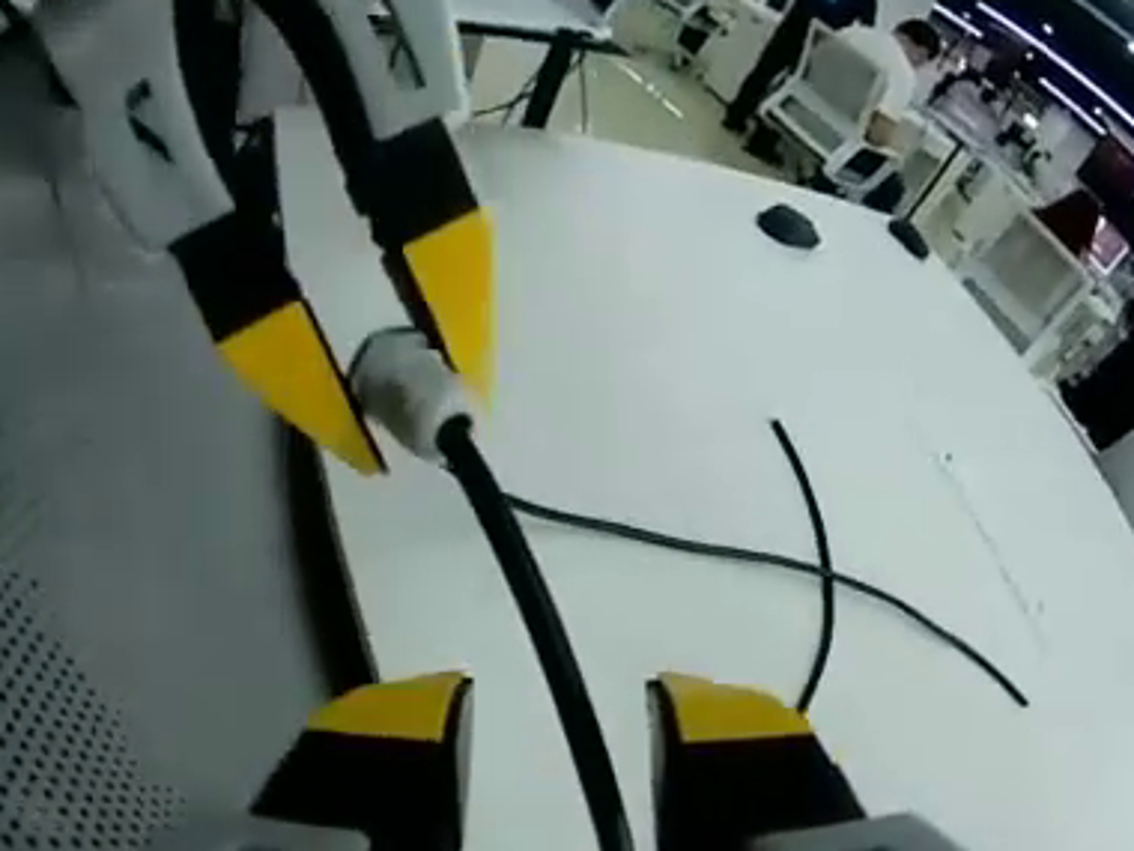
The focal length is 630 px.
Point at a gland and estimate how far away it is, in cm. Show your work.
Location: (404, 383)
Edge pixels: (385, 429), (443, 357)
Size in the image = √((443 - 385)² + (429 - 357)²) = 92 px
Actual size ≈ 1.9 cm
Distance from the camera = focal length × actual size / size in the image = 630 × 1.9 / 92 = 13.0 cm
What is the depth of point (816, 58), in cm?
220.8
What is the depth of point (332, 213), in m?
0.450
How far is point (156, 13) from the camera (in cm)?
8.3
